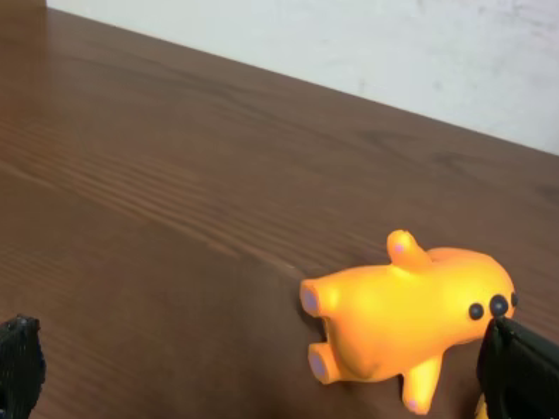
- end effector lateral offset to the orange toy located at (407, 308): right by 8.2 centimeters
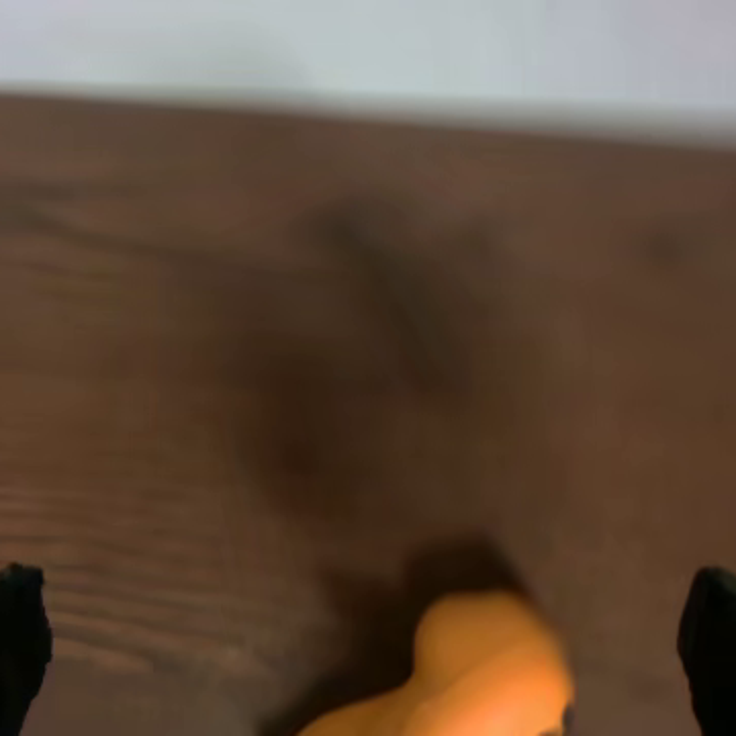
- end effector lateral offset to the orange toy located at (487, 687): right by 4.9 centimeters
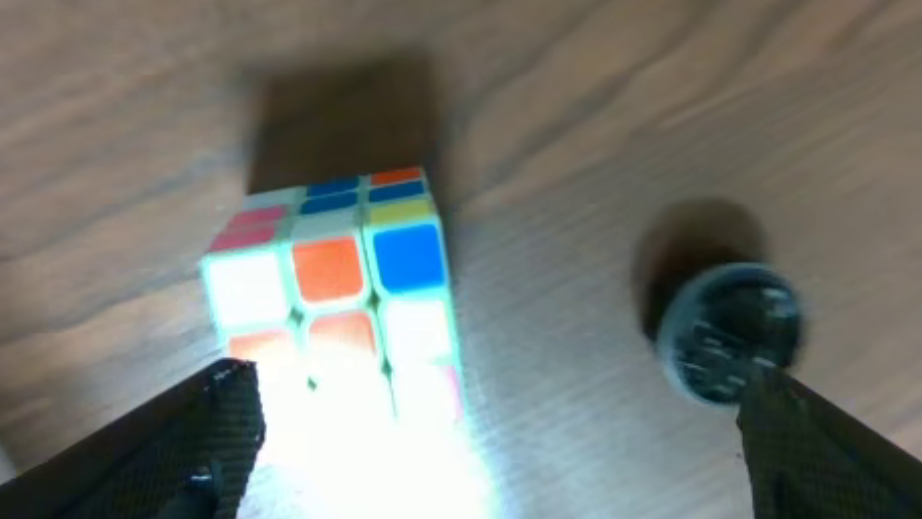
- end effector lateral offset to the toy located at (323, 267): left by 4.0 centimeters
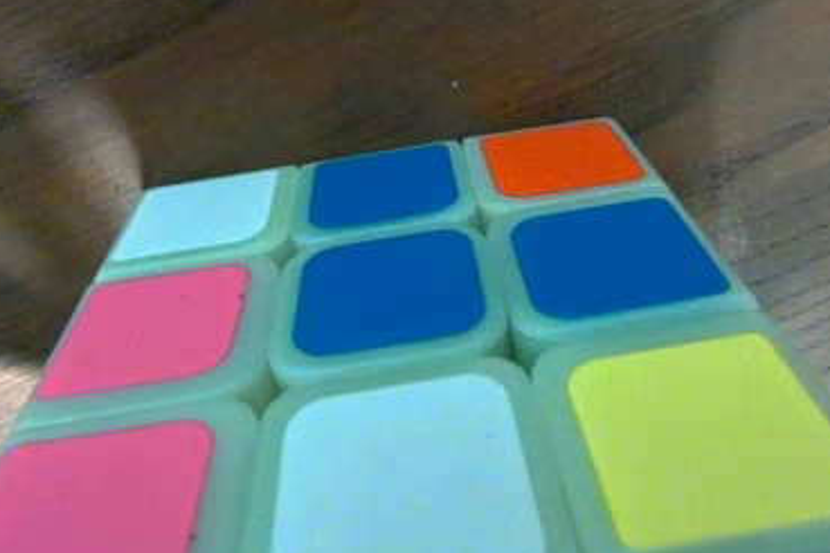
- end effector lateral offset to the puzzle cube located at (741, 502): right by 1.8 centimeters
